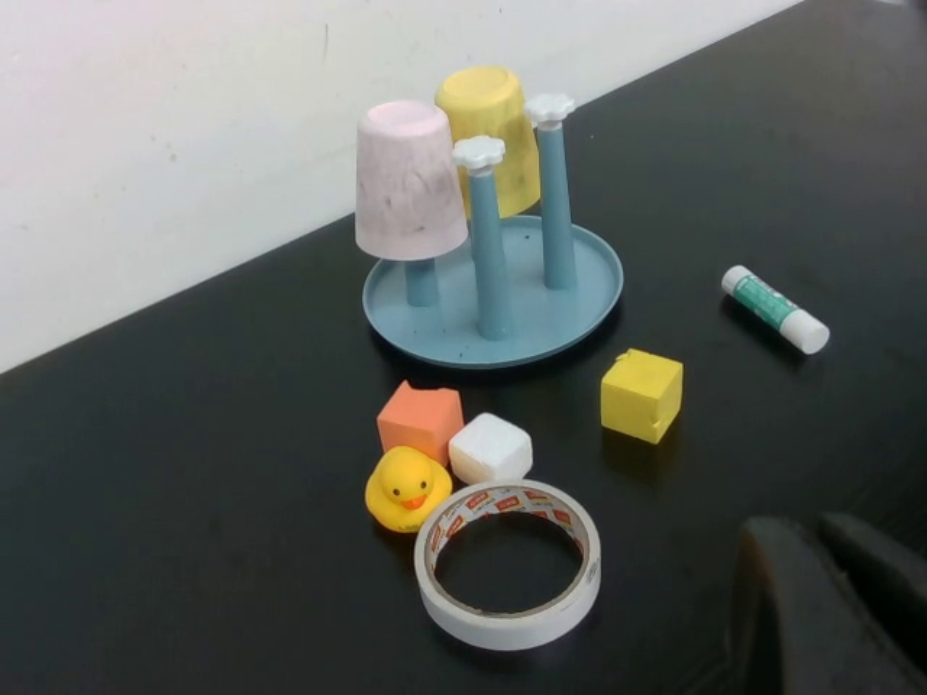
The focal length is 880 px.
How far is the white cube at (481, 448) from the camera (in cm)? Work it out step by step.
Real size ≈ 4.6 cm
Endpoints: (449, 452), (531, 442)
Size in the image = √((531 − 449)² + (452 − 442)²) = 83 px
Distance = focal length × real size ÷ size in the image = 880 × 4.6 ÷ 83 = 48.8 cm
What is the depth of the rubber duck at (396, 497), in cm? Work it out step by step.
Real size ≈ 4.4 cm
Endpoints: (377, 520), (430, 459)
Size in the image = √((430 − 377)² + (520 − 459)²) = 81 px
Distance = focal length × real size ÷ size in the image = 880 × 4.4 ÷ 81 = 47.8 cm
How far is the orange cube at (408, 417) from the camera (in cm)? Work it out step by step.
Real size ≈ 4.5 cm
Endpoints: (381, 411), (457, 429)
Size in the image = √((457 − 381)² + (429 − 411)²) = 78 px
Distance = focal length × real size ÷ size in the image = 880 × 4.5 ÷ 78 = 50.8 cm
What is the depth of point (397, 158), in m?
0.556
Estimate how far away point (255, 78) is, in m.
0.688
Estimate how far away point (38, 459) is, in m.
0.556
